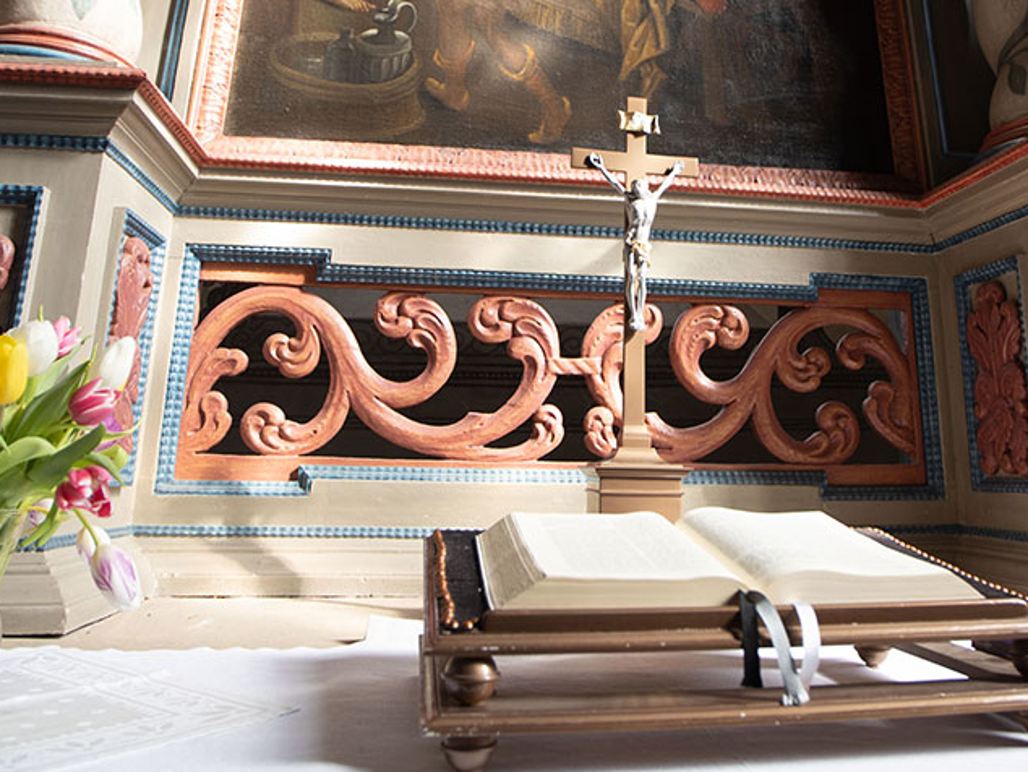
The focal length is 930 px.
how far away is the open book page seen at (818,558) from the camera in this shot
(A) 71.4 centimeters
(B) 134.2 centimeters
(A) 71.4 centimeters
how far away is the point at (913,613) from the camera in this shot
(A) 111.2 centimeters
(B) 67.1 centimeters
(B) 67.1 centimeters
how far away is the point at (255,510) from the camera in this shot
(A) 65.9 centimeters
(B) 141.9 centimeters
(B) 141.9 centimeters
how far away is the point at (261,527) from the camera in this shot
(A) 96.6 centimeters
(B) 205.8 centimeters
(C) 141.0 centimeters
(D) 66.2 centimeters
(C) 141.0 centimeters
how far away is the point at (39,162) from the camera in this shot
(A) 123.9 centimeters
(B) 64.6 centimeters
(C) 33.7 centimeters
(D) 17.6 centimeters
(A) 123.9 centimeters
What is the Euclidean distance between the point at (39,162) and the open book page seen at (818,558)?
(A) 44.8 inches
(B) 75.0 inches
(A) 44.8 inches
